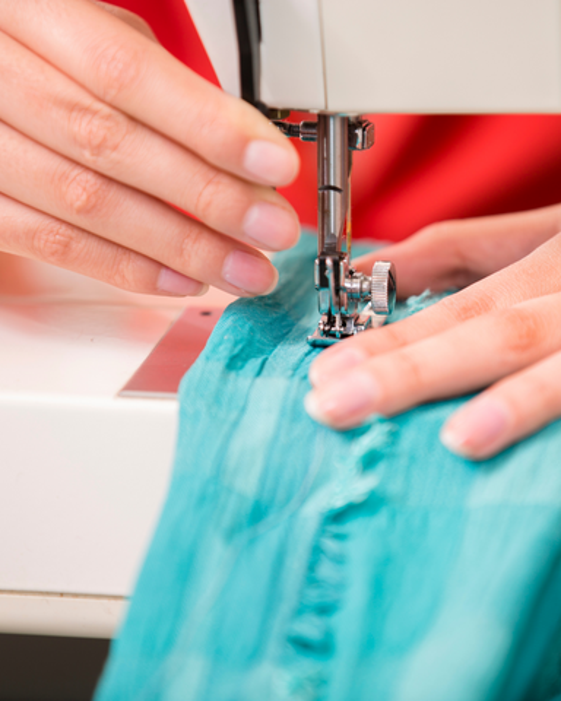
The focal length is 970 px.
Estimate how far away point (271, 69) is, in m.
0.20
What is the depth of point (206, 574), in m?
0.17
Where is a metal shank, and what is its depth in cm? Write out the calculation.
Location: (332, 180)
Edge pixels: (330, 251), (333, 116)
Apparent span = √((333 - 330)² + (251 - 116)²) = 135 px
Actual span ≈ 2.9 cm
Depth = focal length × actual span / apparent span = 970 × 2.9 / 135 = 20.8 cm
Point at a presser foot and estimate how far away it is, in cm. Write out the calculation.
Location: (342, 327)
Edge pixels: (308, 338), (386, 317)
Apparent span = √((386 - 308)² + (338 - 317)²) = 81 px
Actual span ≈ 1.7 cm
Depth = focal length × actual span / apparent span = 970 × 1.7 / 81 = 20.4 cm
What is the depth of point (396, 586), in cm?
15.9
